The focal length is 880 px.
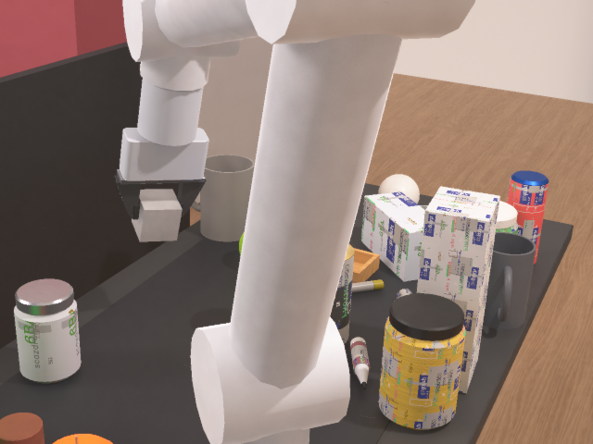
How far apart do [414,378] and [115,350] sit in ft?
1.176

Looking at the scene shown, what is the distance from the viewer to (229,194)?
4.169 feet

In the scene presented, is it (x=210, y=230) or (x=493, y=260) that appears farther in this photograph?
(x=210, y=230)

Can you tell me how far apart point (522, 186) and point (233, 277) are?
0.416 m

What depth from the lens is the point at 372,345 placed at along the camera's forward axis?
1.045 m

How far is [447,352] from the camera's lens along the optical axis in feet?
2.811

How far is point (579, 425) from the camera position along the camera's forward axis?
2245mm

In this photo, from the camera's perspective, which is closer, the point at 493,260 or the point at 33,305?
the point at 33,305

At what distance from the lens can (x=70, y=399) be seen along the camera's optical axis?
92.8cm

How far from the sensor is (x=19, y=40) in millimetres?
2067

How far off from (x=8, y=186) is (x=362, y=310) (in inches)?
21.45

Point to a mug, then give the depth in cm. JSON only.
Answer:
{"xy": [509, 281], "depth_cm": 103.5}

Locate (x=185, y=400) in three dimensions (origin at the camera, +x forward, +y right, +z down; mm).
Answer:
(931, -116, 189)

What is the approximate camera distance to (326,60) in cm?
47.0

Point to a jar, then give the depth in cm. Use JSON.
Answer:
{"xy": [47, 330], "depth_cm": 92.2}

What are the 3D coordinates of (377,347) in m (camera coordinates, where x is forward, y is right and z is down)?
(1.041, 0.096, 0.149)

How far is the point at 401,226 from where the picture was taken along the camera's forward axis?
1.189m

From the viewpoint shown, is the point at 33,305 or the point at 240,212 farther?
the point at 240,212

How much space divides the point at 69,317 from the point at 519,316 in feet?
1.779

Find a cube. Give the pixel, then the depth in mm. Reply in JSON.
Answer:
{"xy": [157, 215], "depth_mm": 1007}
